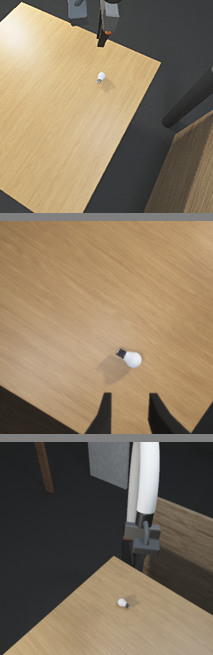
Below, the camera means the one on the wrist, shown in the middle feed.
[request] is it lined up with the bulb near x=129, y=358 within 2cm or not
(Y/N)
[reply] N
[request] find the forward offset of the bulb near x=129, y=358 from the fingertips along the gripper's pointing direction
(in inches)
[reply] 8.9in
